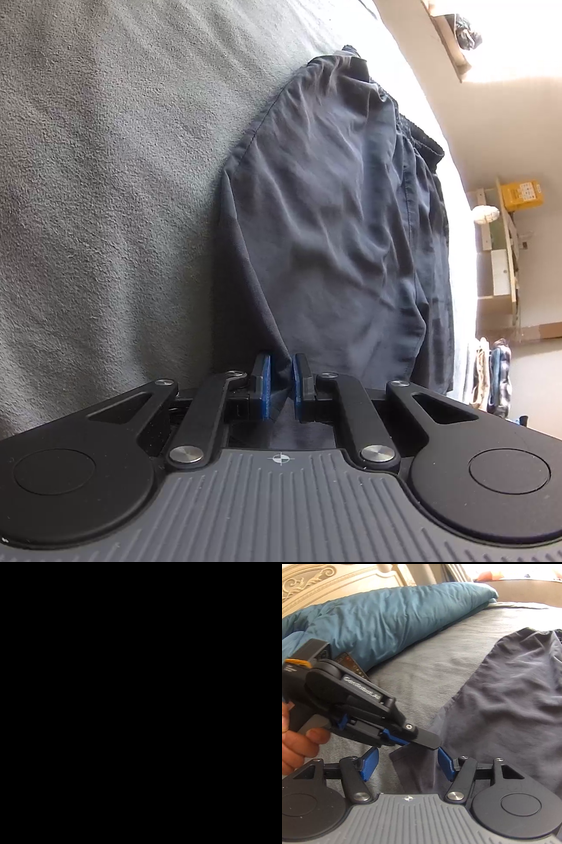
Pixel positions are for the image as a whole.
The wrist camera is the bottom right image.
Point (496, 643) sits 32.5 centimetres from the camera.
The range from the camera to the rolled teal duvet near (371, 626) is 42.9 centimetres.
In this image, the depth of the blanket near (427, 665) is roughly 39.4 centimetres.
The actual distance between the blanket near (427, 665) and the rolled teal duvet near (371, 626) is close to 21.6 centimetres.
Along the camera's viewing axis, point (408, 674) is 39.6 centimetres out.
distance from point (538, 692) to point (385, 683) is roughly 34.4 centimetres
